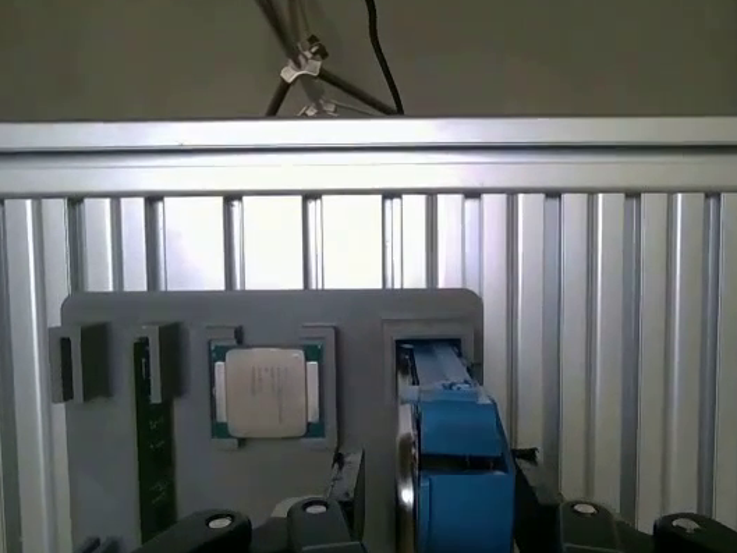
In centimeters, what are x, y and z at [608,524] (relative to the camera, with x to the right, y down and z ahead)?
(4.6, 4.7, 10.0)

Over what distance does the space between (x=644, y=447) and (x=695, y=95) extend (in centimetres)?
104.1

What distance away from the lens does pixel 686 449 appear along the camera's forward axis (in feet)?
0.88

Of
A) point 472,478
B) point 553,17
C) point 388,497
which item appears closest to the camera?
point 472,478

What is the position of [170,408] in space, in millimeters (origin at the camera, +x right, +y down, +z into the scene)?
(-95, 64, 265)

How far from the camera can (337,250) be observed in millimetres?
275

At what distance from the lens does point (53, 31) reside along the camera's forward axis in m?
1.12

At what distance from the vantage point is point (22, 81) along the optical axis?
111.6cm

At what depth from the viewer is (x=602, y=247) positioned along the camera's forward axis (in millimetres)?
272

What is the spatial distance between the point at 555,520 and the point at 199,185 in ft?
0.75

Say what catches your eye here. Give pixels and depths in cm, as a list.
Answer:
- grey holder plate [364, 325]: 26.7 cm
- green memory stick [155, 443]: 25.4 cm
- disk [461, 497]: 11.6 cm
- small square silver chip [266, 393]: 25.4 cm

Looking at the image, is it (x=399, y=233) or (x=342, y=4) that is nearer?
(x=399, y=233)

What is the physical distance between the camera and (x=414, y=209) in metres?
0.28

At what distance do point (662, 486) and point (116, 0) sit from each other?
123.9 centimetres

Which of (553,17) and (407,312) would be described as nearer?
(407,312)

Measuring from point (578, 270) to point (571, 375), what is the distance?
53 mm

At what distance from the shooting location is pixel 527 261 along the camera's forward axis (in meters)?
0.27

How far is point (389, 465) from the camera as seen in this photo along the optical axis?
0.26 meters
